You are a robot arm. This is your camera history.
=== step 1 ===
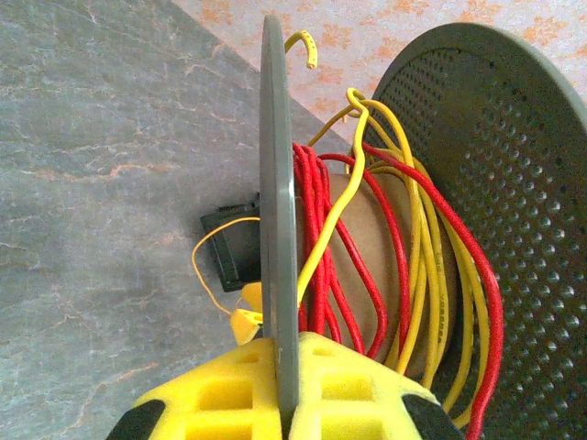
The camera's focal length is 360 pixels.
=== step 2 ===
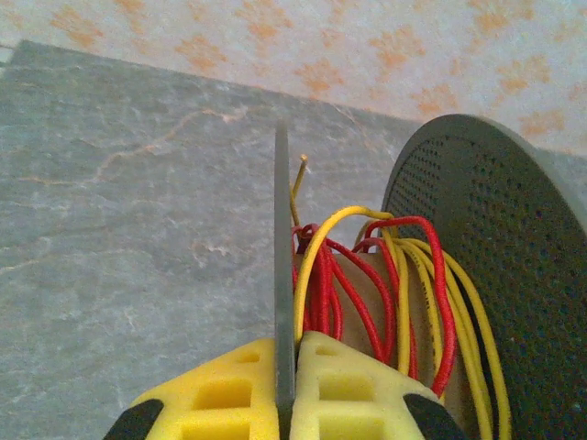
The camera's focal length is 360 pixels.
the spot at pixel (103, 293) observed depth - 35 cm.
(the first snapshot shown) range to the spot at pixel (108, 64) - 46 cm.
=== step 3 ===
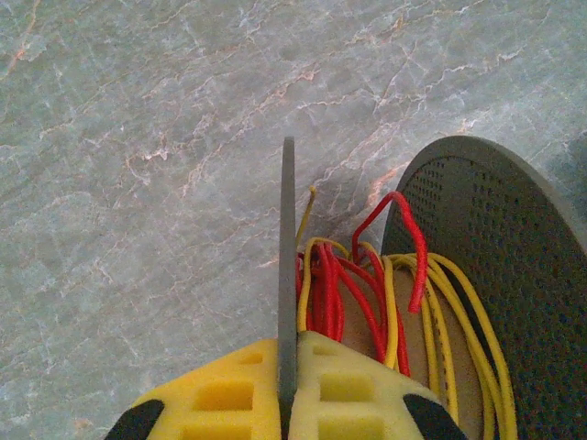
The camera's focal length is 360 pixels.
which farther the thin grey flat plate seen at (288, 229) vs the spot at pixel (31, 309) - The spot at pixel (31, 309).
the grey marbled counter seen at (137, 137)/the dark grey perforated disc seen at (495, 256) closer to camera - The dark grey perforated disc.
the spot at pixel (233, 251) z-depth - 28 cm.
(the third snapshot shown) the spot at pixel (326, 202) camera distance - 26 cm.
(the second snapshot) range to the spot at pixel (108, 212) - 38 cm.
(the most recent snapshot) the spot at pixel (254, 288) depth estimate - 28 cm.
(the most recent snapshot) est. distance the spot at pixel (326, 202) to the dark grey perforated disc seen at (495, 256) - 16 cm.
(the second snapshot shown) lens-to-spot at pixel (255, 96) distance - 45 cm.
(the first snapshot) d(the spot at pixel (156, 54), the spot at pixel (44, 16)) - 14 cm.
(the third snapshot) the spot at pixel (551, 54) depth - 23 cm.
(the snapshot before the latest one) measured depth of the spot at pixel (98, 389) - 32 cm.
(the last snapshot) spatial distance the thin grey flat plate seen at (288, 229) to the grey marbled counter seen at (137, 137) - 24 cm.
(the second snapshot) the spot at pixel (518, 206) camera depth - 9 cm.
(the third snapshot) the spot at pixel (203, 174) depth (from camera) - 28 cm.
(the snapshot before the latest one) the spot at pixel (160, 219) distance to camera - 38 cm.
